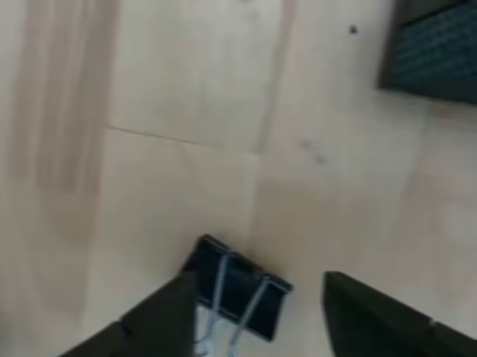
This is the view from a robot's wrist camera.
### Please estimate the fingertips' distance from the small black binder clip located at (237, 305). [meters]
0.019 metres from the fingertips.

